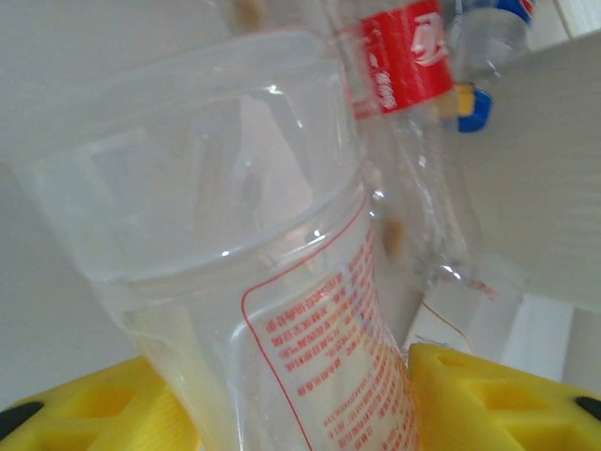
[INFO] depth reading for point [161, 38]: 15 cm
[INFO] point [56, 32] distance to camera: 13 cm
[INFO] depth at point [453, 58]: 22 cm
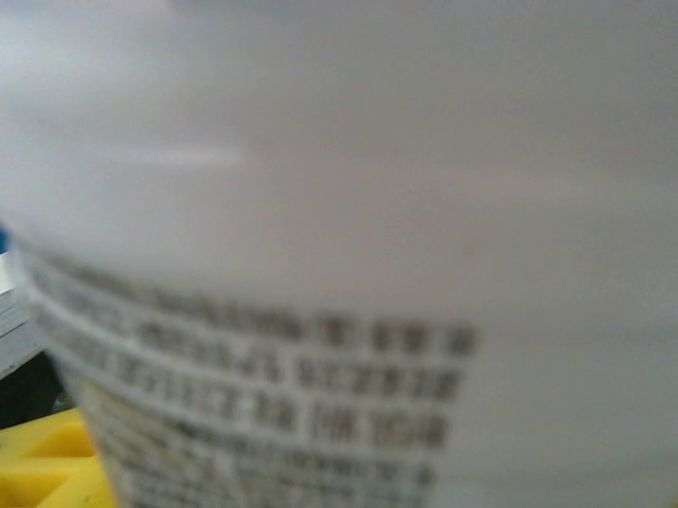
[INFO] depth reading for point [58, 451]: 7 cm
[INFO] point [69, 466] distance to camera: 6 cm
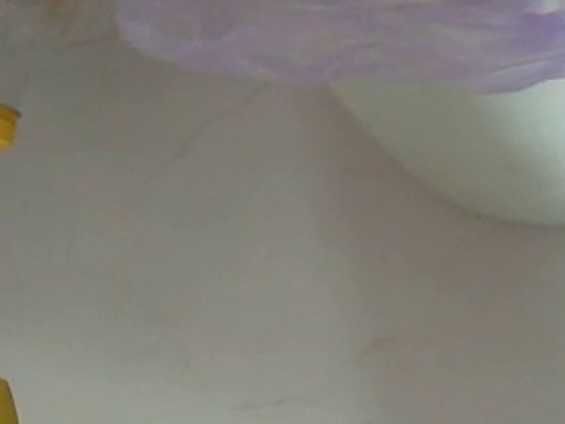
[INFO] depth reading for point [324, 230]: 43 cm
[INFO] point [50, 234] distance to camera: 49 cm
